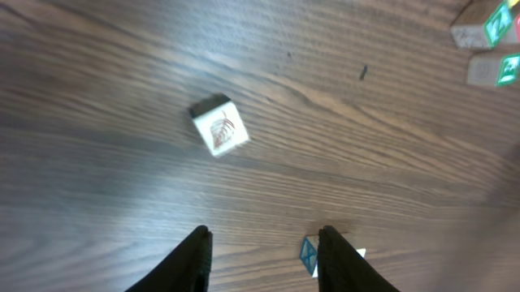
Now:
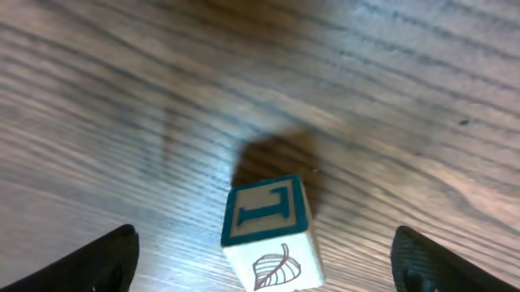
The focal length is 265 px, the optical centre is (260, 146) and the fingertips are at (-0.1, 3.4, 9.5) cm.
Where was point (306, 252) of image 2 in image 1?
[235, 115]
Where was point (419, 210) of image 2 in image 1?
[287, 107]
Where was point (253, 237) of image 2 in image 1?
[206, 108]
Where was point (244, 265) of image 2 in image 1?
[205, 130]
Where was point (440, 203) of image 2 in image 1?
[295, 102]
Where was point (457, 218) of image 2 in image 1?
[307, 109]
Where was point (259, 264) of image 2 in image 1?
[213, 127]
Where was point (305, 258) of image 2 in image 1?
[235, 119]
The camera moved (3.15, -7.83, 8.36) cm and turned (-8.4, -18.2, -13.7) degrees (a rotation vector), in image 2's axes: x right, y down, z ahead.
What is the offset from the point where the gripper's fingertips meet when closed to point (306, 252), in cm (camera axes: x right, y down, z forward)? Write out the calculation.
Match in image 1: (235, 115)
Lens distortion: small
With the camera's turn undone = (235, 115) rotated by (8.4, 18.2, 13.7) degrees = (334, 78)
Parallax in y = 78 - 252 = -174 px
Pixels from centre = 78 - 146 = -68 px
Depth = (focal length * move down - pixels from centre * move ahead) / parallax = (265 * (-7.83) - (-68) * 8.36) / (-174) = (-2074.95 - (-568.48)) / (-174) = -1506.47 / (-174) = 8.7 cm
Right of the camera = (x - centre x) * depth / focal length = (306 - 260) * 8.7 / 265 = 1.5 cm
Down from the camera = (y - centre y) * depth / focal length = (252 - 146) * 8.7 / 265 = 3.5 cm
Offset = (right, down, depth) - fingertips = (1.5, 3.5, 8.7) - (-0.1, 3.4, 9.5) = (1.6, 0.1, -0.8) cm
Between the fingers? yes
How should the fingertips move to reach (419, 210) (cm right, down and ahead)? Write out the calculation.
Match in image 1: (287, 107)
Lens distortion: small
With the camera's turn undone = (287, 107) rotated by (8.4, 18.2, 13.7) degrees = (395, 80)
Parallax in y = 80 - 210 = -130 px
Pixels from centre = 80 - 146 = -66 px
Depth = (focal length * move down - pixels from centre * move ahead) / parallax = (265 * (-7.83) - (-66) * 8.36) / (-130) = (-2074.95 - (-551.76)) / (-130) = -1523.19 / (-130) = 11.7 cm
Right of the camera = (x - centre x) * depth / focal length = (419 - 260) * 11.7 / 265 = 7.0 cm
Down from the camera = (y - centre y) * depth / focal length = (210 - 146) * 11.7 / 265 = 2.8 cm
Offset = (right, down, depth) - fingertips = (7.0, 2.8, 11.7) - (-0.1, 3.4, 9.5) = (7.1, -0.6, 2.2) cm
Between the fingers? no
